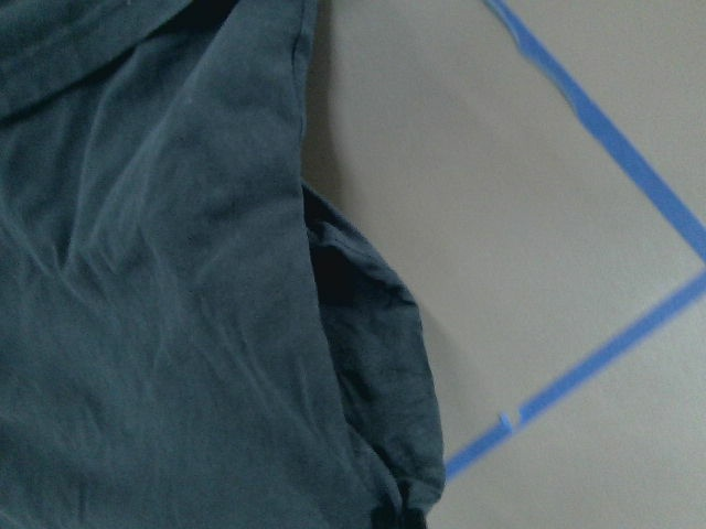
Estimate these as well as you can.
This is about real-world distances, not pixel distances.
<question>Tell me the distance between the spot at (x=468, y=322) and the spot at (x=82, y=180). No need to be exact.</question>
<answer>0.20 meters.</answer>
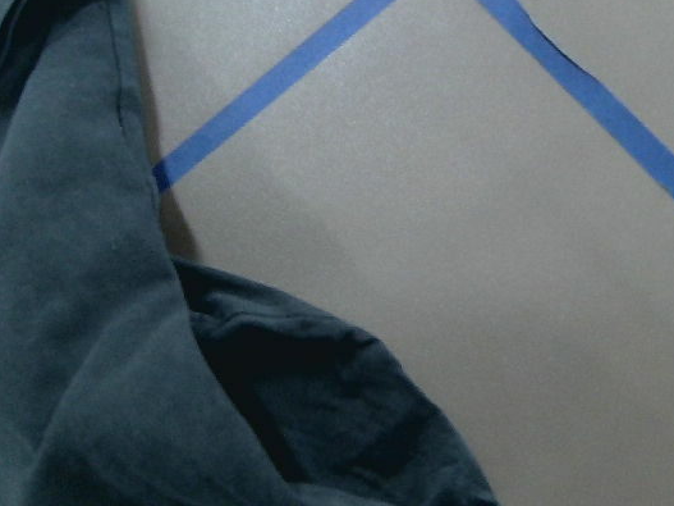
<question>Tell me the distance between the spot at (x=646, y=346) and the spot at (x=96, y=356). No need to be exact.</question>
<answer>0.16 meters.</answer>
